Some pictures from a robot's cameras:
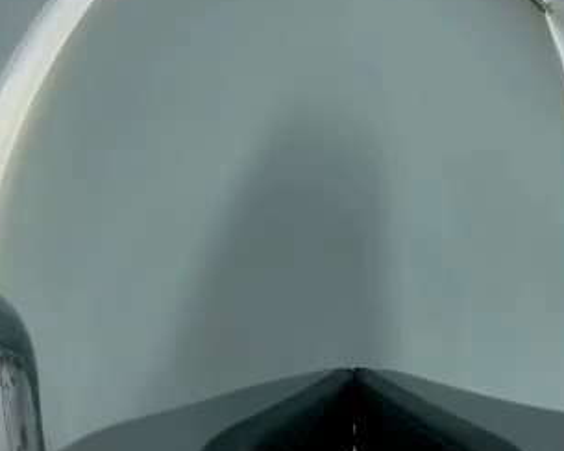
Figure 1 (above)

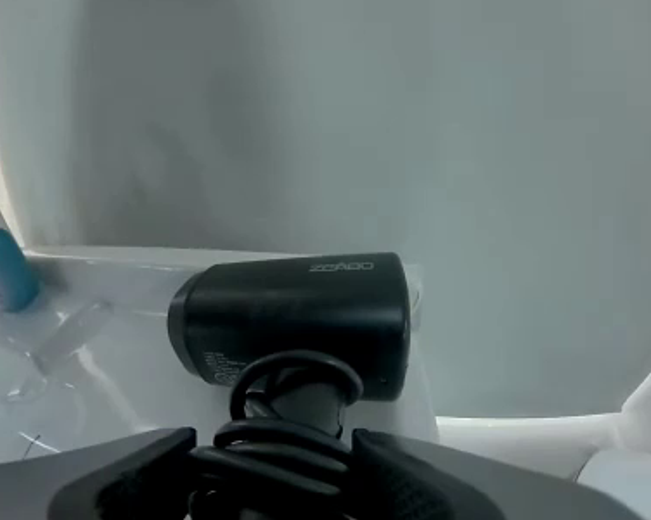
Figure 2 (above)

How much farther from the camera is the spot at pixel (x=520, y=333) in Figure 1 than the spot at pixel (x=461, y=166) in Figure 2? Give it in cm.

16.3 centimetres.

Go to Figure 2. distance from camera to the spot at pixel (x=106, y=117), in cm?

Roughly 29.3 centimetres.

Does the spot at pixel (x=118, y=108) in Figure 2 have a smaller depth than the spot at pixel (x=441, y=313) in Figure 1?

Yes.

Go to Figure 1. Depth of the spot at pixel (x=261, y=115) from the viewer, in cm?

Roughly 42.8 centimetres.

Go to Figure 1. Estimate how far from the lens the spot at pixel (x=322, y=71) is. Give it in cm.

Roughly 46.8 centimetres.

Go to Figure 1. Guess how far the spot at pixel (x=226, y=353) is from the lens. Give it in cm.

Roughly 36.2 centimetres.

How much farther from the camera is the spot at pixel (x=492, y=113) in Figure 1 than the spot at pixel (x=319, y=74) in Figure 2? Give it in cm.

28.7 centimetres.

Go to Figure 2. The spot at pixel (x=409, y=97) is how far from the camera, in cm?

Roughly 28.9 centimetres.

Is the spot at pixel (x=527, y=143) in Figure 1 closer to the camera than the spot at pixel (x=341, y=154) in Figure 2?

No.

